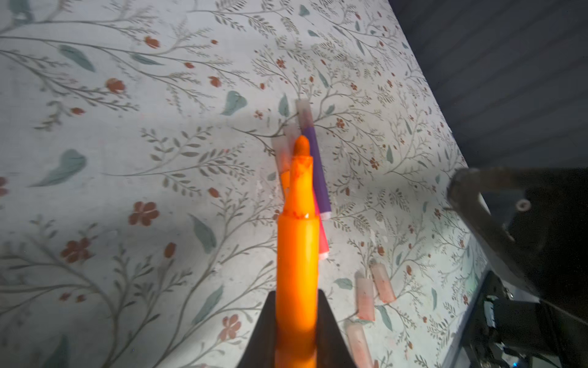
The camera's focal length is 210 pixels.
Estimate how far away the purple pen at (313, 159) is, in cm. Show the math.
Physical size ≈ 13.4 cm
Edges: (301, 99), (326, 219)
Apparent size = √((326 − 301)² + (219 − 99)²) = 123 px
Depth = focal length × physical size / apparent size = 210 × 13.4 / 123 = 22.9 cm
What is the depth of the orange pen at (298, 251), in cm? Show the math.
Physical size ≈ 1.4 cm
Edges: (277, 251), (318, 252)
Apparent size = √((318 − 277)² + (252 − 251)²) = 41 px
Depth = focal length × physical size / apparent size = 210 × 1.4 / 41 = 7.2 cm
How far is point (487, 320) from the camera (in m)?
0.320
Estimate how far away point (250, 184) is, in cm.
18.9
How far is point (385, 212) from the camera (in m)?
0.282
